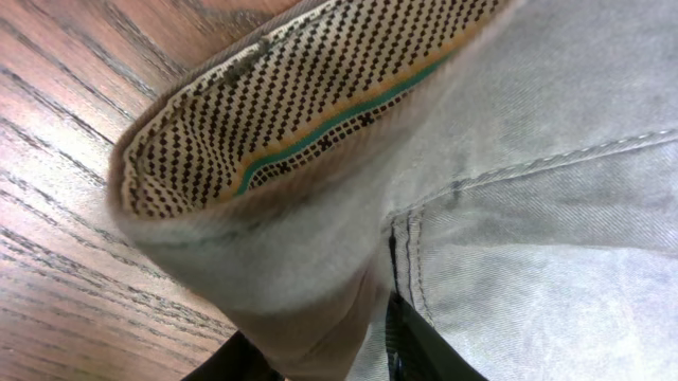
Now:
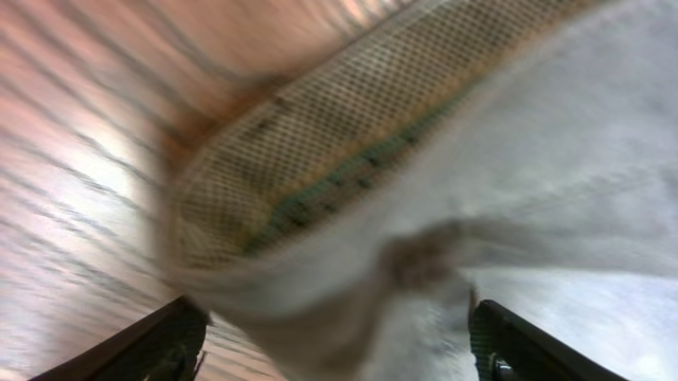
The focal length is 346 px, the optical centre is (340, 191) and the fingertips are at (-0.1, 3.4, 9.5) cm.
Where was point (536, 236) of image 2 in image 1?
[541, 204]
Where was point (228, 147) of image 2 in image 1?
[193, 91]
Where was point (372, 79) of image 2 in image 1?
[366, 20]
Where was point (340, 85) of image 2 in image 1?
[329, 24]
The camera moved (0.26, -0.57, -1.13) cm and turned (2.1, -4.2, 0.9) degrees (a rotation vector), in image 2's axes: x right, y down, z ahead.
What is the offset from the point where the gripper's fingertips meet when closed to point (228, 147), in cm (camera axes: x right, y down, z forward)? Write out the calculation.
Same point in image 1: (193, 91)
Lens distortion: small
With the camera's turn undone = (193, 91) rotated by (-2.1, 4.2, -0.9) degrees = (222, 109)
Parallax in y = 109 − 147 = -38 px
Pixels from centre = 109 − 191 = -82 px
Depth = (focal length × move down − pixels from centre × move ahead) / parallax = (346 × (-0.57) − (-82) × (-1.13)) / (-38) = (-197.22 − 92.66) / (-38) = -289.88 / (-38) = 7.6 cm
Right of the camera = (x − centre x) × depth / focal length = (228 − 340) × 7.6 / 346 = -2.5 cm
Down from the camera = (y − centre y) × depth / focal length = (147 − 191) × 7.6 / 346 = -1.0 cm
From the fingertips = (right, down, depth) − fingertips = (-2.5, -1.0, 7.6) − (-0.1, 3.4, 9.5) = (-2.4, -4.4, -1.9) cm
Between the fingers? no
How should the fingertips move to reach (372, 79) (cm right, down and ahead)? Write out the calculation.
Same point in image 1: (366, 20)
Lens distortion: small
With the camera's turn undone = (366, 20) rotated by (-2.1, 4.2, -0.9) degrees = (388, 34)
Parallax in y = 34 − 79 = -45 px
Pixels from centre = 34 − 191 = -157 px
Depth = (focal length × move down − pixels from centre × move ahead) / parallax = (346 × (-0.57) − (-157) × (-1.13)) / (-45) = (-197.22 − 177.41) / (-45) = -374.63 / (-45) = 8.3 cm
Right of the camera = (x − centre x) × depth / focal length = (372 − 340) × 8.3 / 346 = 0.8 cm
Down from the camera = (y − centre y) × depth / focal length = (79 − 191) × 8.3 / 346 = -2.7 cm
From the fingertips = (right, down, depth) − fingertips = (0.8, -2.7, 8.3) − (-0.1, 3.4, 9.5) = (0.9, -6.1, -1.2) cm
Between the fingers? no
